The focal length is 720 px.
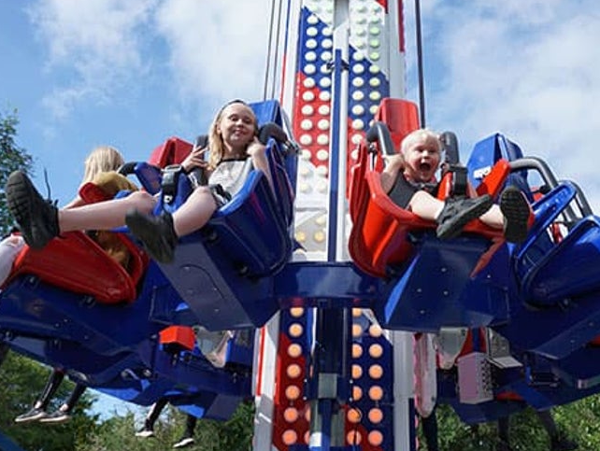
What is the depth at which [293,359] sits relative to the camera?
3.47 metres

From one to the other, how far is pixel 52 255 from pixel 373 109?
2.08 m

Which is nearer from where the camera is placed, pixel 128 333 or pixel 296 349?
pixel 128 333

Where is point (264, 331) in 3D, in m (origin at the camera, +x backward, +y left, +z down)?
(-3.58, 0.18, 0.53)

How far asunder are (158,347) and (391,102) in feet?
5.28

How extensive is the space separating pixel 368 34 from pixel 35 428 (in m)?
15.1

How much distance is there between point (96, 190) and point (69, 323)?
52 centimetres

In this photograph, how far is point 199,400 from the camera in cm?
422

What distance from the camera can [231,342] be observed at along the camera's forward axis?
3.92m

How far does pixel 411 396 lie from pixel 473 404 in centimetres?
83

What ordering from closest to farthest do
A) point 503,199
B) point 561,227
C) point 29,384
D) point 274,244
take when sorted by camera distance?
1. point 503,199
2. point 274,244
3. point 561,227
4. point 29,384

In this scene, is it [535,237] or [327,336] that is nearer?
[535,237]

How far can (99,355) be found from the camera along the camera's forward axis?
305 cm

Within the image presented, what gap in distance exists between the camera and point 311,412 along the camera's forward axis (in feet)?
10.5

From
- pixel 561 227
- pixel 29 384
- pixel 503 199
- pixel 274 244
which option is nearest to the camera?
pixel 503 199

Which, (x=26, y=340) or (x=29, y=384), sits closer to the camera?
(x=26, y=340)

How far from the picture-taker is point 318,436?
10.3 ft

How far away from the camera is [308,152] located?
3.95 m

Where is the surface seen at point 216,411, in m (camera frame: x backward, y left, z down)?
(-4.25, 0.50, 1.11)

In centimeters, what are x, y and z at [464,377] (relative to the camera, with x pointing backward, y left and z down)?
(-365, -84, 78)

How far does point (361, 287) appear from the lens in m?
2.70

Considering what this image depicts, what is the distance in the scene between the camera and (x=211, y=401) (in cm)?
416

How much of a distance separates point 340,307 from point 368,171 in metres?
0.68
